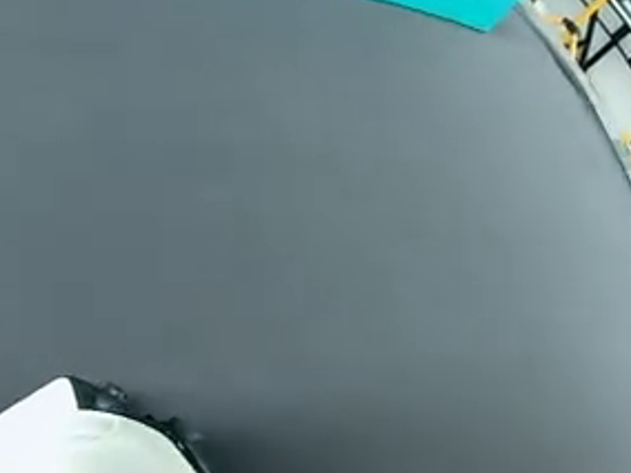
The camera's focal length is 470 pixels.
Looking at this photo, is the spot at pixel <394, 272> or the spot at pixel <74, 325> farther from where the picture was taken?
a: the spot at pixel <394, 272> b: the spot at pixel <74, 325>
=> a
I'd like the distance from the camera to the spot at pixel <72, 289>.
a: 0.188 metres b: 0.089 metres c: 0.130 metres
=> a
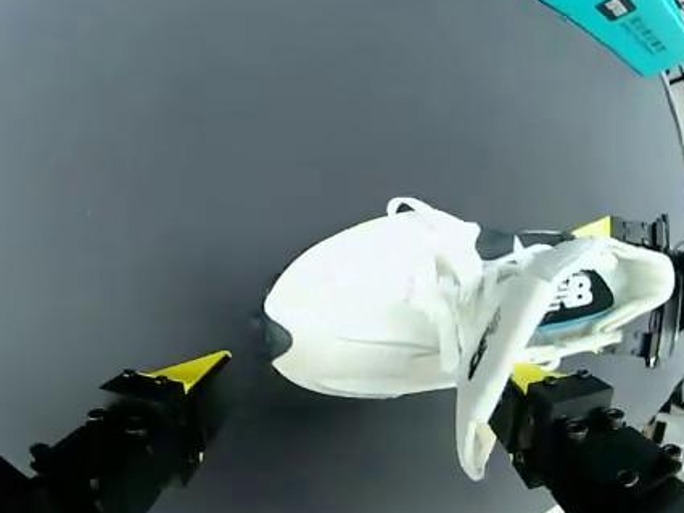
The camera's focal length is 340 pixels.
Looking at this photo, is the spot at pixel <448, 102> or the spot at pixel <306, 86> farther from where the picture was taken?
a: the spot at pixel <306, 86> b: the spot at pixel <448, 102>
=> b
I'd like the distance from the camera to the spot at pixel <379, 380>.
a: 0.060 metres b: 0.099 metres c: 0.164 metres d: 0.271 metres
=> c
